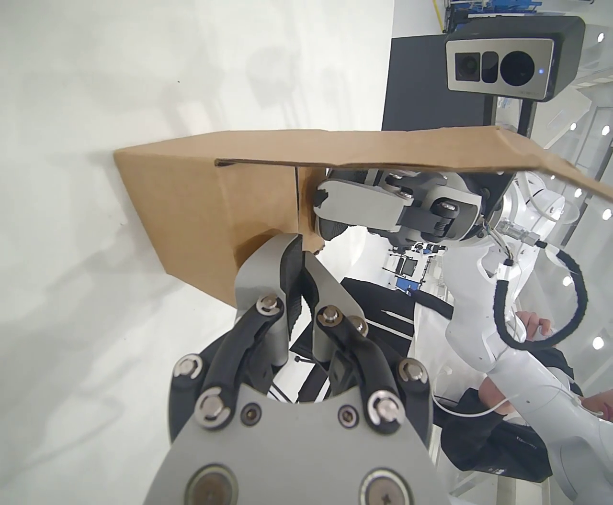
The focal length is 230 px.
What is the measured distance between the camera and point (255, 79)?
0.578 ft

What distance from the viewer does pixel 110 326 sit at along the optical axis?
0.436ft

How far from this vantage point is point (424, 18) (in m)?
3.119

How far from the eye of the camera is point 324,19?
22.4cm

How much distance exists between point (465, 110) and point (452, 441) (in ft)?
3.609

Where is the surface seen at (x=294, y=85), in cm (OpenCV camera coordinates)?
(-0.5, -16.5, 21.5)

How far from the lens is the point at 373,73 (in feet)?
1.183

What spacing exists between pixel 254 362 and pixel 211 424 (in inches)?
0.91

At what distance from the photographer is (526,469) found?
0.544 meters

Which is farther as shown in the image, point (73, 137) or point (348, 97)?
point (348, 97)

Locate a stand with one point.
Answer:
(527, 116)

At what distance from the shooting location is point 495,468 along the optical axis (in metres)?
0.585

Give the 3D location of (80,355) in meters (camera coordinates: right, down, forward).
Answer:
(-0.125, 0.057, 0.122)

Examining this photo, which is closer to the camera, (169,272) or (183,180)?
(183,180)

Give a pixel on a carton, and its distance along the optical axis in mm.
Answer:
(191,206), 102 mm

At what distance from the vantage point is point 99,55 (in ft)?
0.315

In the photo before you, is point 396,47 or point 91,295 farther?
point 396,47

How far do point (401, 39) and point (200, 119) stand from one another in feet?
3.419

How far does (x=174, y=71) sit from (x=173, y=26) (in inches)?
0.93
